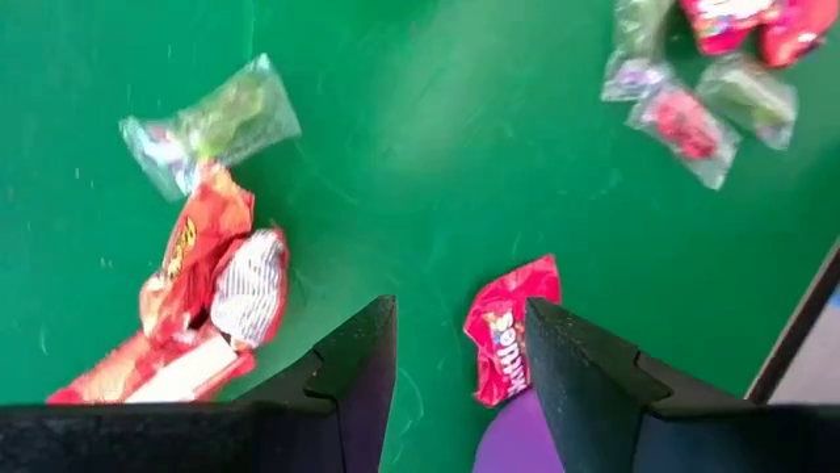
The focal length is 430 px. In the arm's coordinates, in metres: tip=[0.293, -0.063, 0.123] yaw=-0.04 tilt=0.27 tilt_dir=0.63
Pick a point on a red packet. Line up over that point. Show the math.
Red packet: pixel (508, 330)
Spot straight below the gripper: (392, 234)
Gap right in the image ≈ 0.063 m
Gap up in the image ≈ -0.055 m
Image right, in the arm's axes = (cos(yaw), sin(yaw)) = (cos(-0.04), sin(-0.04)) = (0.999, -0.040)
Image up, in the arm's axes = (-sin(yaw), cos(yaw)) = (0.040, 0.999)
Move = gap right × image right + gap up × image up = 0.063 × (0.999, -0.040) + (-0.055) × (0.040, 0.999) = (0.061, -0.057) m
Target = tip + move = (0.293, -0.063) + (0.061, -0.057) = (0.354, -0.120) m
Length of the move = √(0.061² + (-0.057)²) = 0.083 m
Lined up already (within 0.02 m)? 0.083 ≥ 0.02, so no
